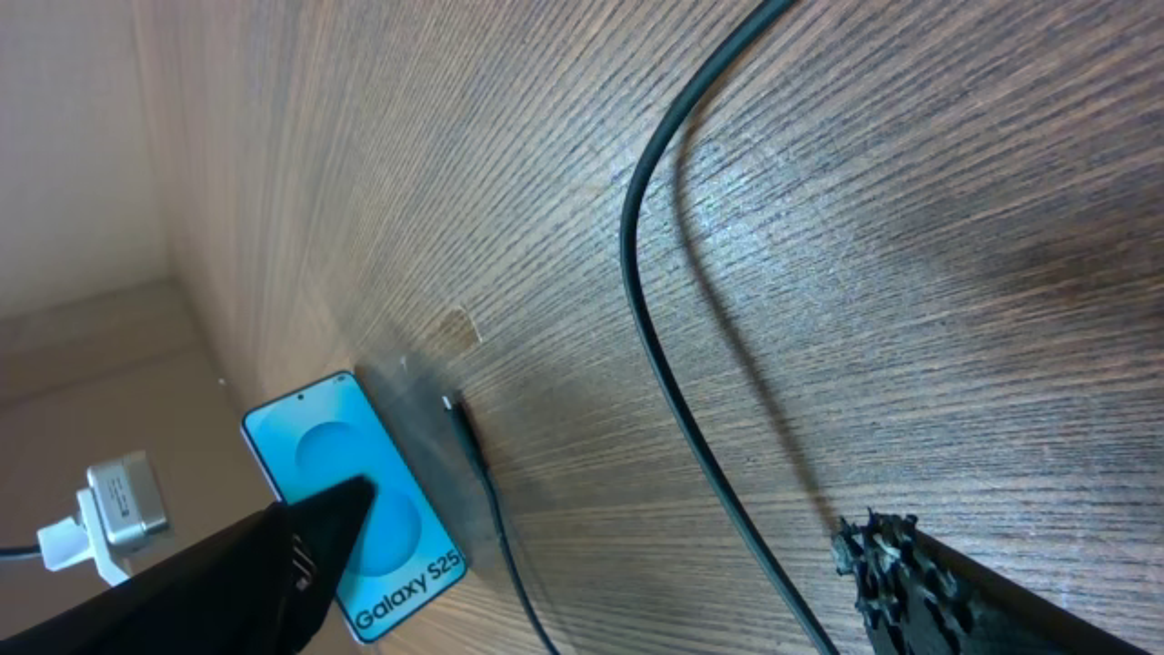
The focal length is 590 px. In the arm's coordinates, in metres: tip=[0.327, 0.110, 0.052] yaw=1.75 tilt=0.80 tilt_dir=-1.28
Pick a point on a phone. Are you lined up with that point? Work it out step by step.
Phone: at (317, 435)
Spot straight below the gripper: (782, 382)
Gap right in the image ≈ -0.247 m
Gap up in the image ≈ -0.143 m
Image right, in the arm's axes = (cos(yaw), sin(yaw)) = (cos(1.75), sin(1.75)) = (-0.178, 0.984)
Image up, in the arm's axes = (-sin(yaw), cos(yaw)) = (-0.984, -0.178)
Move = gap right × image right + gap up × image up = -0.247 × (-0.178, 0.984) + (-0.143) × (-0.984, -0.178) = (0.185, -0.218) m
New position = tip + move = (0.327, 0.110) + (0.185, -0.218) = (0.512, -0.108) m
Length of the move = √(0.185² + (-0.218)²) = 0.286 m
Lined up (within 0.02 m)? 0.286 ≥ 0.02, so no
